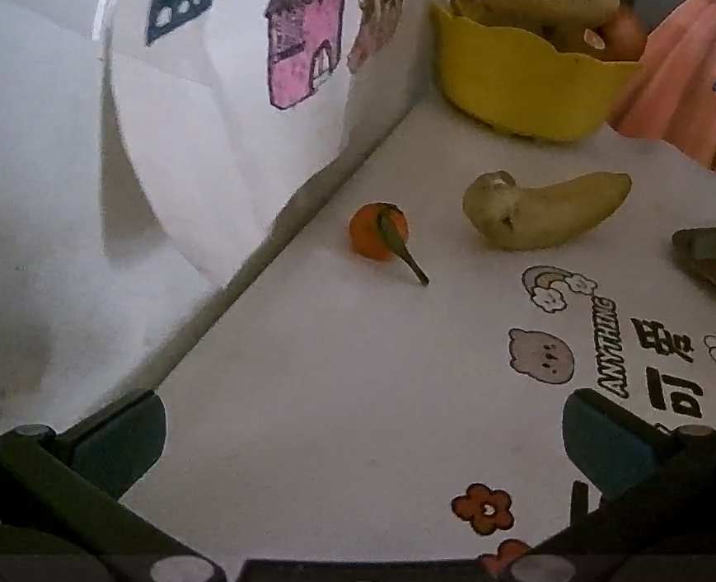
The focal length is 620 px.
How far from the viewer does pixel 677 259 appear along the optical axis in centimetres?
39.8

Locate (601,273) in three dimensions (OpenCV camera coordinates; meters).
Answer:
(0.150, -0.009, 0.359)

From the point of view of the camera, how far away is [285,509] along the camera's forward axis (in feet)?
0.60

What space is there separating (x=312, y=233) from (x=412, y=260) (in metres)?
0.06

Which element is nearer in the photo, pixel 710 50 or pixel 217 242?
pixel 217 242

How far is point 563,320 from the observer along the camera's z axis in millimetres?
305

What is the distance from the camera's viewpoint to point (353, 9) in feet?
0.96

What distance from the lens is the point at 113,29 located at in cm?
14.0

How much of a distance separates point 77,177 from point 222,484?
0.10 metres

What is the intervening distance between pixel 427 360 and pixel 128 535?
19.8 cm

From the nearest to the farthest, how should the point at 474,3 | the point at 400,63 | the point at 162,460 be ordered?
the point at 162,460
the point at 400,63
the point at 474,3

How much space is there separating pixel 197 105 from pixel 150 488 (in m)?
0.12

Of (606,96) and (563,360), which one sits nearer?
(563,360)

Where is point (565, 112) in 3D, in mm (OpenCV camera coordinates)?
(185, -156, 510)

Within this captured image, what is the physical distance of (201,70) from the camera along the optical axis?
18.7 cm

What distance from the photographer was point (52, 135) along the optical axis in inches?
5.29

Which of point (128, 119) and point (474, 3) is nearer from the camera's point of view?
point (128, 119)

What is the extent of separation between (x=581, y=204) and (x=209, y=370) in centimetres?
24.7

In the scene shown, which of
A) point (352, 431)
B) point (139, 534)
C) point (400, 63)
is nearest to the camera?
point (139, 534)

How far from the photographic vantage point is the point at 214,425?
20.5 cm

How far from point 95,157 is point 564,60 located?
1.380 ft

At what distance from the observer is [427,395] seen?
24.1cm

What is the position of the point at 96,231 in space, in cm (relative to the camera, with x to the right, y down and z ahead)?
(-7.6, -1.6, 16.7)
